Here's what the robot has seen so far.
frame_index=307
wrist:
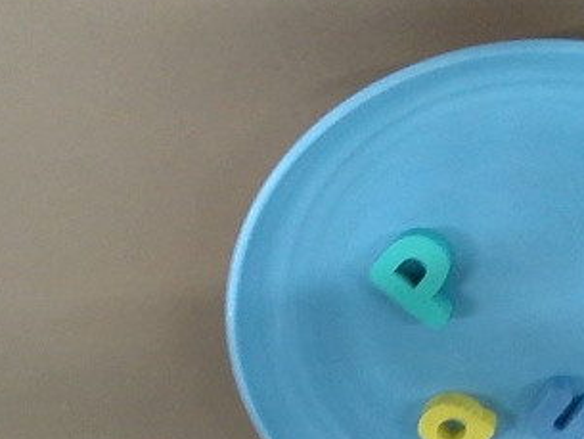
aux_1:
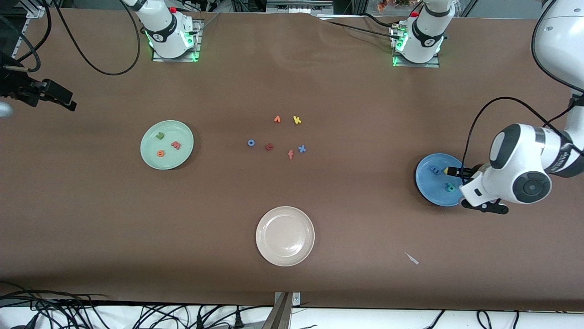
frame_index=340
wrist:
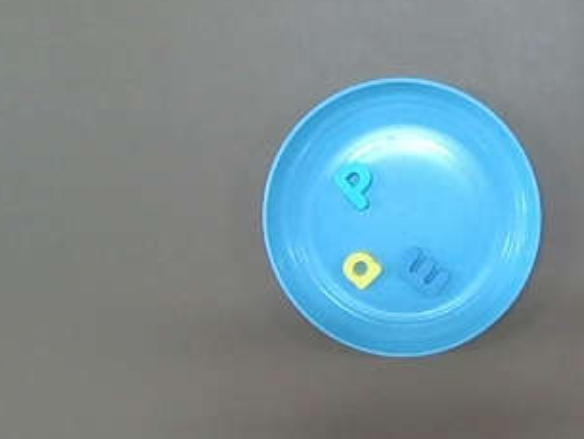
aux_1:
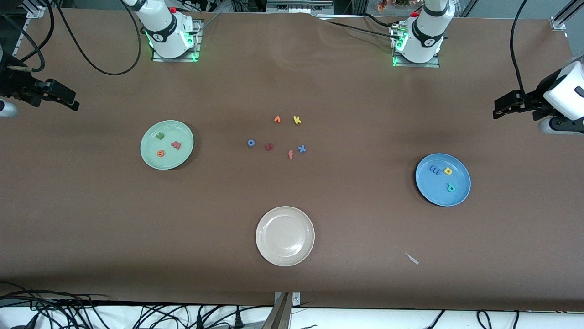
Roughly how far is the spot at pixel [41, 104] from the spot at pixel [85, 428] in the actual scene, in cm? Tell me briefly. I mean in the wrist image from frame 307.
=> roughly 13.3 cm
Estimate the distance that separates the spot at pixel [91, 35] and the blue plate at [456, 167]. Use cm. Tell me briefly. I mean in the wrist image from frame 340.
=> About 27.8 cm, straight-line.
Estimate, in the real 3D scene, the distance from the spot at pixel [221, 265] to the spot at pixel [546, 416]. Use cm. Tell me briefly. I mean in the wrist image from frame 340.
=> 27.6 cm
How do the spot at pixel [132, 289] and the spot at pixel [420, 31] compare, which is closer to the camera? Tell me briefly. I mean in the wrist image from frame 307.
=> The spot at pixel [420, 31].
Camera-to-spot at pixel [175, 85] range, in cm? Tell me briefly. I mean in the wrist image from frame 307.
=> Looks like 25.0 cm.
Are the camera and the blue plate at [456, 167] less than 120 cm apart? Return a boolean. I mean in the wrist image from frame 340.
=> True
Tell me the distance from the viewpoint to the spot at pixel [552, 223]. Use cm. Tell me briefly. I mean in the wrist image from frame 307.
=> That's 22.7 cm.
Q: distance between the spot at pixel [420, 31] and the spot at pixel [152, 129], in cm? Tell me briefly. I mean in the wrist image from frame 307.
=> About 9.3 cm, straight-line.
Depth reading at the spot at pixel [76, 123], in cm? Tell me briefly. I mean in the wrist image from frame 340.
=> The camera is 58.9 cm from the spot at pixel [76, 123].
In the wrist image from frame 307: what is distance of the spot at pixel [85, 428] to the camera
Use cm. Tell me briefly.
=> It's roughly 31.6 cm from the lens.
